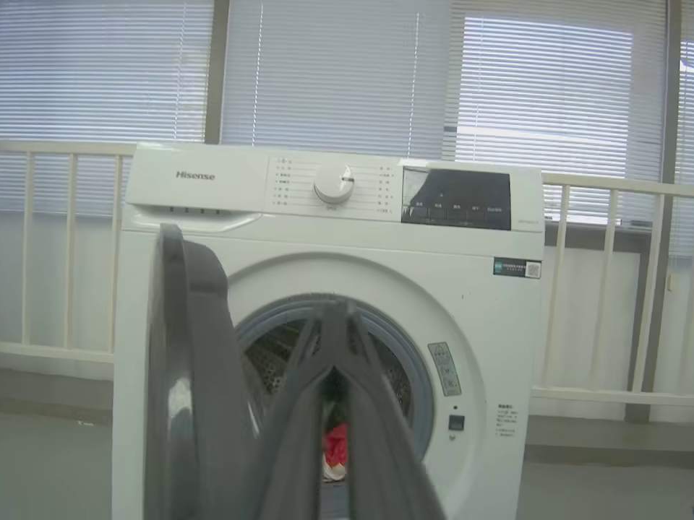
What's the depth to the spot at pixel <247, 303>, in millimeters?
About 467 mm.
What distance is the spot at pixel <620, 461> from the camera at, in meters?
About 1.222 m.
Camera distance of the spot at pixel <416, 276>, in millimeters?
About 447 mm.
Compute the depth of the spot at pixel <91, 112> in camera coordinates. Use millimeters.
About 1323 mm.
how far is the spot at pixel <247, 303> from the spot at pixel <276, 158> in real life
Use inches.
About 7.8 in.
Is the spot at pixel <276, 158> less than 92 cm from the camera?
Yes.
